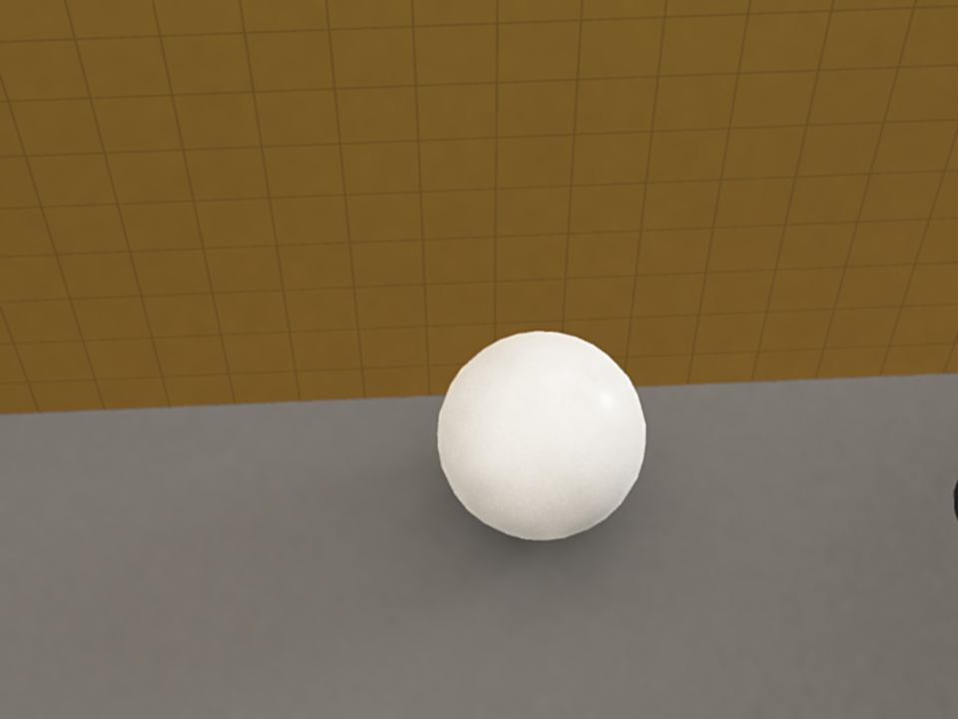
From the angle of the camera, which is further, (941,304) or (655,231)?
(941,304)

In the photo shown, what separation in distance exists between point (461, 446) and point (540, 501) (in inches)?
1.09

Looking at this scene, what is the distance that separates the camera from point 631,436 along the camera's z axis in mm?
514

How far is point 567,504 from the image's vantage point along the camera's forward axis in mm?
508

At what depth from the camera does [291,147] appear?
100.1 centimetres

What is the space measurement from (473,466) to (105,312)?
651 millimetres

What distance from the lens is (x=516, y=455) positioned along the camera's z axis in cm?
50.2

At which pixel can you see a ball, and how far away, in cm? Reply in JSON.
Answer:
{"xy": [541, 435], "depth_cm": 50.0}

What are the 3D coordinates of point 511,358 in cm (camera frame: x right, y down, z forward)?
(0.9, 0.0, 51.3)

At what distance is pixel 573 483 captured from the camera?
1.655 ft

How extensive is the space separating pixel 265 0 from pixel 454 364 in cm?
34.1

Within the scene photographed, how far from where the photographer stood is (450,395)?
522mm

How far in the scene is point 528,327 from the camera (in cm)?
115.0

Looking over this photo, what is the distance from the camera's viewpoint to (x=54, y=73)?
37.19 inches

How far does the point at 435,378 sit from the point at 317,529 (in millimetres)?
646

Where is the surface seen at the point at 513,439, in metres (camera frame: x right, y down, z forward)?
(0.010, 0.023, 0.502)

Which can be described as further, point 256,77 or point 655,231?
point 655,231

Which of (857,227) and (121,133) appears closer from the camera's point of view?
(121,133)
